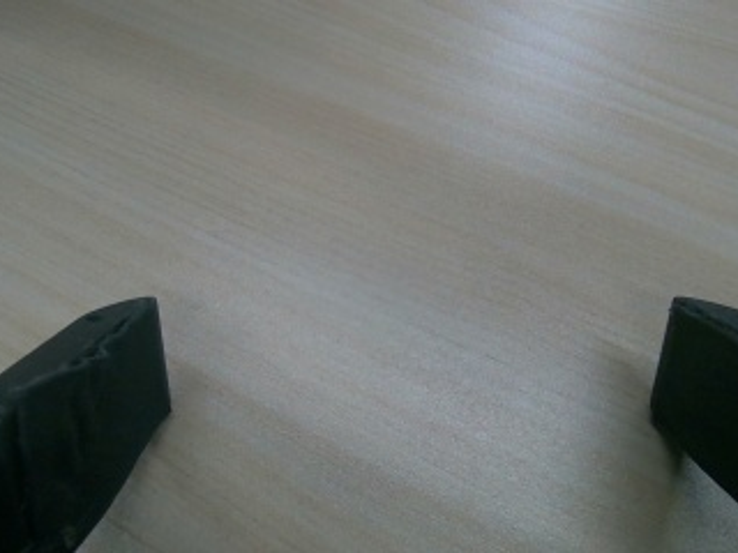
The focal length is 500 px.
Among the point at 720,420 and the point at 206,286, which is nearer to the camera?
the point at 720,420

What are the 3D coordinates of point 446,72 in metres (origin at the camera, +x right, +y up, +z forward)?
(0.022, 0.058, 0.142)

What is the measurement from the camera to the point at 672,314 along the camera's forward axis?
7.9cm

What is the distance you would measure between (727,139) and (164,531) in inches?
6.38

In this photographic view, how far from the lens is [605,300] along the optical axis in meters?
0.113

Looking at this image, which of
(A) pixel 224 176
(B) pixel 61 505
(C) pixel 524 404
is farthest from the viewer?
(A) pixel 224 176

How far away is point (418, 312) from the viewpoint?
0.111 metres

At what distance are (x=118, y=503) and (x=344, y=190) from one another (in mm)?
82

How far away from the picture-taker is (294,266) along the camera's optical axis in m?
0.115

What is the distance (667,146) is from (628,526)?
0.094 metres

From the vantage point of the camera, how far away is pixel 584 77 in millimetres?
142

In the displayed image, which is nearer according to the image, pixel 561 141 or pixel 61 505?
pixel 61 505

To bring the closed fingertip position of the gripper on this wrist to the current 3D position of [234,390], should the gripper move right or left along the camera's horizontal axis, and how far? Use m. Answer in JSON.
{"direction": "left", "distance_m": 0.035}

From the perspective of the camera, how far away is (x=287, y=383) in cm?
10.4

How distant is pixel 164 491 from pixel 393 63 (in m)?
0.122

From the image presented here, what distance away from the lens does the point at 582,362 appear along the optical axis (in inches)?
4.19

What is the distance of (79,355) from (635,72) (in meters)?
0.154

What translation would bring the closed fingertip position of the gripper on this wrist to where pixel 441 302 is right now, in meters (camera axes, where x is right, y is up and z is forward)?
(0.009, 0.001, -0.001)

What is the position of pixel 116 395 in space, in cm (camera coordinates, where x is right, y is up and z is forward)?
(-3.6, -1.7, 7.0)

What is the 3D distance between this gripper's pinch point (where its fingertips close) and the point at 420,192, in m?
0.030

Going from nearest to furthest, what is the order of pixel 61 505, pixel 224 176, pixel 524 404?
1. pixel 61 505
2. pixel 524 404
3. pixel 224 176

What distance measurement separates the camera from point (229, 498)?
9.4cm

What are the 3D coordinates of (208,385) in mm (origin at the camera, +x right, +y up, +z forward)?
(-33, -23, 103)

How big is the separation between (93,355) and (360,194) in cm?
7.4

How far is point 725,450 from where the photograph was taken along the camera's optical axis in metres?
0.072

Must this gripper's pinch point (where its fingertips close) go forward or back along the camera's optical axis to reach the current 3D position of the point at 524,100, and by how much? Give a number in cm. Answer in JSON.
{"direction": "forward", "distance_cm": 2.5}
